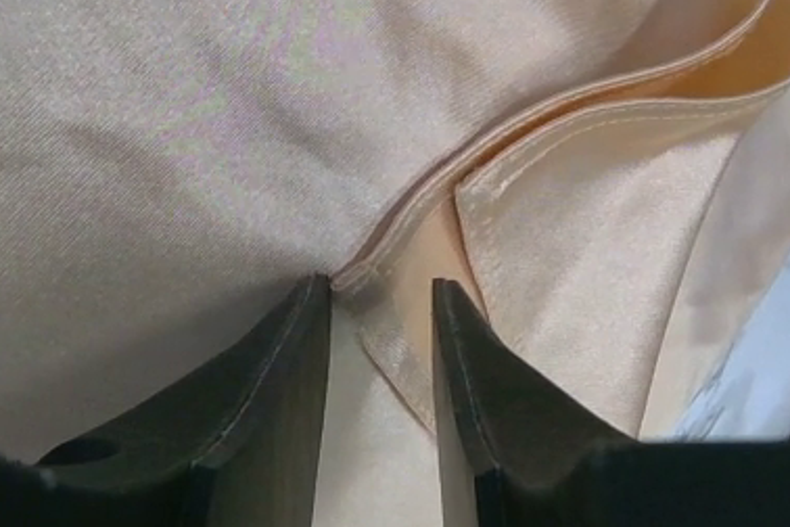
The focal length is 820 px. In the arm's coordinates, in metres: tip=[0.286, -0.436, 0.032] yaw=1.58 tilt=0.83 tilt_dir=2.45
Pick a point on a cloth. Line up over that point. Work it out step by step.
Cloth: at (164, 1)
Spot straight below the gripper: (347, 279)
Gap right in the image: about -0.032 m
Gap up in the image: about 0.053 m
Image right, in the arm's axes = (cos(yaw), sin(yaw)) = (cos(1.58), sin(1.58)) = (-0.009, 1.000)
Image up, in the arm's axes = (-sin(yaw), cos(yaw)) = (-1.000, -0.009)
Move = gap right * image right + gap up * image up = -0.032 * (-0.009, 1.000) + 0.053 * (-1.000, -0.009) = (-0.053, -0.032) m
New position = tip + move = (0.286, -0.436) + (-0.053, -0.032) = (0.233, -0.468) m
Distance to move = sqrt((-0.053)^2 + (-0.032)^2) = 0.062 m
Lined up already (within 0.02 m)? 0.062 >= 0.02, so no
